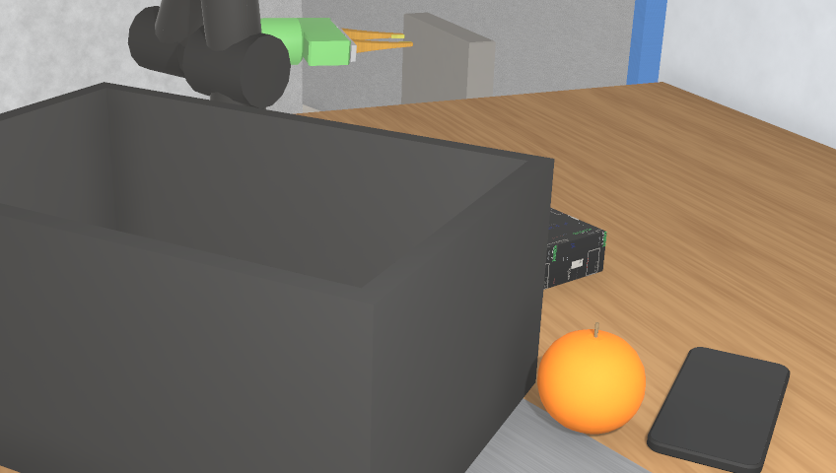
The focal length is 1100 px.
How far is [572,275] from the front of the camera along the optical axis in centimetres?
96.8

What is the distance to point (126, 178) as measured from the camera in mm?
889

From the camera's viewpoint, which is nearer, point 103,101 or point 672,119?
point 103,101

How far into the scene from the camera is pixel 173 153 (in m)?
0.859

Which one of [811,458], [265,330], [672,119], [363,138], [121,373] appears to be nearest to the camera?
[265,330]

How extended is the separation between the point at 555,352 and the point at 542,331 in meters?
0.153

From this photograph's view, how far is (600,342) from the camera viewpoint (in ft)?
2.358

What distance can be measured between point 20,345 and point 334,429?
0.208 meters

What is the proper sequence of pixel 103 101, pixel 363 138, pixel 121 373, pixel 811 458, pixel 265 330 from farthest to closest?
pixel 103 101 → pixel 363 138 → pixel 811 458 → pixel 121 373 → pixel 265 330

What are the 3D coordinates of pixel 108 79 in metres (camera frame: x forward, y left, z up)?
(4.471, 1.252, 0.637)

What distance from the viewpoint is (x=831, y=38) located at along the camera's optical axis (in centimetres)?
135.6

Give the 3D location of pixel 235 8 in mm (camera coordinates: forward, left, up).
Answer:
(1020, 169, 211)

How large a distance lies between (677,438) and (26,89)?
13.035 ft

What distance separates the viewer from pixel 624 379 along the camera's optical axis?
70.6 centimetres

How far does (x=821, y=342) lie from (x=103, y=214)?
0.584 m

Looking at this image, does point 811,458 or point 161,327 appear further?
point 811,458

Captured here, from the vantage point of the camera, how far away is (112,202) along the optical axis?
90.1cm

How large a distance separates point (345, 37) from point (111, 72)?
11.386 feet

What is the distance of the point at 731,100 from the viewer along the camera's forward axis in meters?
1.538

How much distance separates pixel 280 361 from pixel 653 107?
107.8 centimetres

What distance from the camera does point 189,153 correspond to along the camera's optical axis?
85.2cm

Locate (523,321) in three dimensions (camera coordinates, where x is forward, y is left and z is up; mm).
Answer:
(744, -71, -57)

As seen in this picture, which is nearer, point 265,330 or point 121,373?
point 265,330
